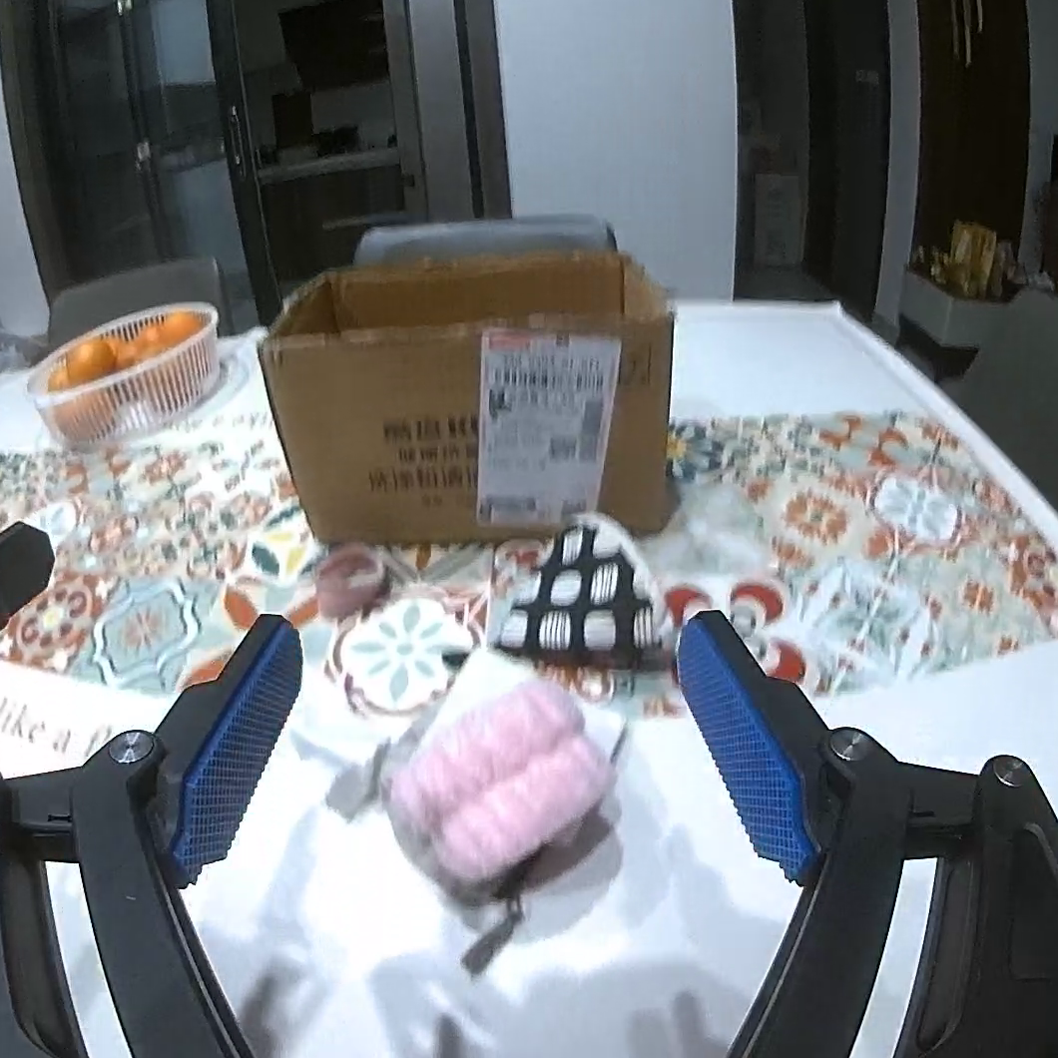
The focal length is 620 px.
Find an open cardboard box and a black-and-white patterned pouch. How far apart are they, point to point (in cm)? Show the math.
Open cardboard box: pixel (467, 415), depth ≈ 34.1 cm
Black-and-white patterned pouch: pixel (580, 590), depth ≈ 30.1 cm
Difference in the image plane ≈ 10.6 cm
Depth difference = 34.1 − 30.1 = 4.0 cm
Distance = √(difference in the image plane² + depth difference²) = √(10.6² + 4.0²) = 11.3 cm
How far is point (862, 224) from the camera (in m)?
2.485
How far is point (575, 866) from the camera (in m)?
0.213
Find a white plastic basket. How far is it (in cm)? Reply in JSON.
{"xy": [131, 379], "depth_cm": 54.6}
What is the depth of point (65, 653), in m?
0.325
